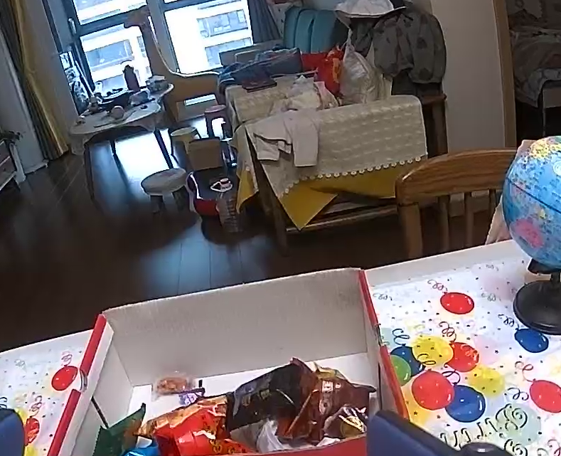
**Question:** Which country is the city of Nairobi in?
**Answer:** Nairobi is in Kenya.

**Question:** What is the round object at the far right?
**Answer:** A globe on a black stand.

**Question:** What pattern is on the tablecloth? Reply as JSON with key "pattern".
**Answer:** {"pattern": "colourful balloons"}

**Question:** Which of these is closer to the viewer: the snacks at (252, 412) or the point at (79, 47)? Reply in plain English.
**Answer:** When the snacks at (252, 412) and the point at (79, 47) are compared by distance to the camera, the closer is the snacks at (252, 412).

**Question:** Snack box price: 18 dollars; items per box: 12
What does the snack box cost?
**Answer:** 18 dollars

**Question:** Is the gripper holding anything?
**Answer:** No, the gripper doesn't appear to be holding anything.

